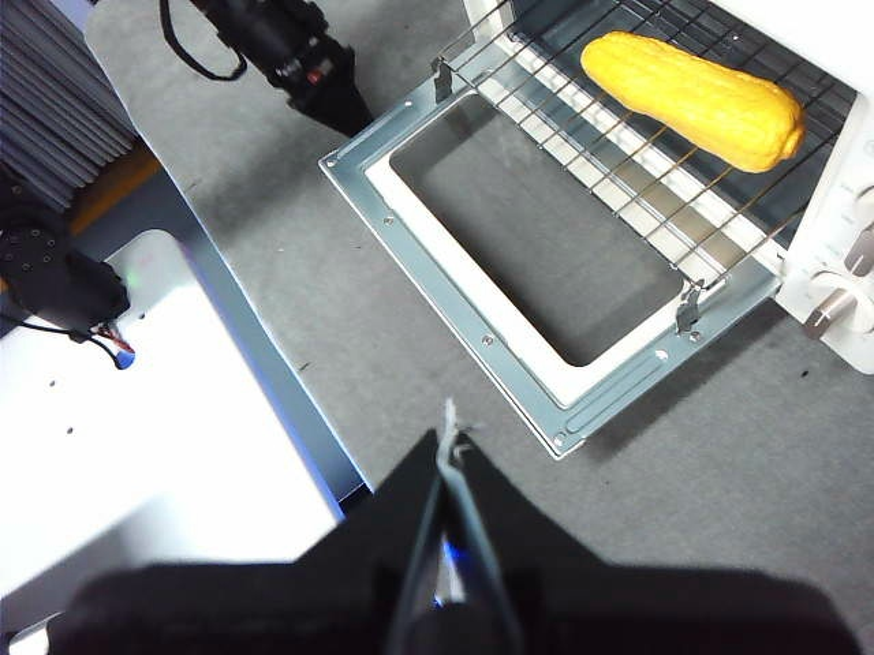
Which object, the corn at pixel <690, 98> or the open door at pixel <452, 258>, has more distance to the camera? open door
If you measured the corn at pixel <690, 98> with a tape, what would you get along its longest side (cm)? 13.3
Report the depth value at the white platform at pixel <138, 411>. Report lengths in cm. 47.8
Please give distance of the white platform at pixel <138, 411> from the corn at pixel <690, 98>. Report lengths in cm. 43.8
